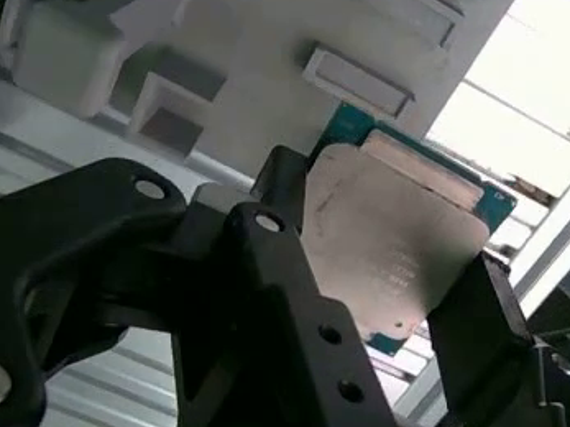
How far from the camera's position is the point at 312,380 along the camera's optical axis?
0.252ft

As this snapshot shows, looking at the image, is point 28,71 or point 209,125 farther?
point 209,125

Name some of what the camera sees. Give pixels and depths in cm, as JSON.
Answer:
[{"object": "cpu", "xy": [395, 235], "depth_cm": 14.7}]

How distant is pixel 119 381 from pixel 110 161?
0.397 metres

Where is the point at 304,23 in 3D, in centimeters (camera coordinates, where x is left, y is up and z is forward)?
(-1.1, 9.5, 33.6)

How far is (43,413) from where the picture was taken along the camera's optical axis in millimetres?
66

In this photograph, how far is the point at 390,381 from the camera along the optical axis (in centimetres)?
44.9

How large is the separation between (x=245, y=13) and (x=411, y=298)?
0.224 m

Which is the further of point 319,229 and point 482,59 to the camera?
point 482,59

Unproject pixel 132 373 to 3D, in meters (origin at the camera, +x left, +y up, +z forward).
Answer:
(0.109, -0.116, 0.472)

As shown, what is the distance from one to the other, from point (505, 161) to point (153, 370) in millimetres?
281

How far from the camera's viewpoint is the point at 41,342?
0.301 ft

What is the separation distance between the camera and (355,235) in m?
0.148

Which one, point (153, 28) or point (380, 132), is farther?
point (153, 28)

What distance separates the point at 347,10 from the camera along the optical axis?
330mm

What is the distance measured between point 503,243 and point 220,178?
175 millimetres

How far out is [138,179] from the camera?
0.367ft

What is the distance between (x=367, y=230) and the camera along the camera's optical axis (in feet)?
0.481
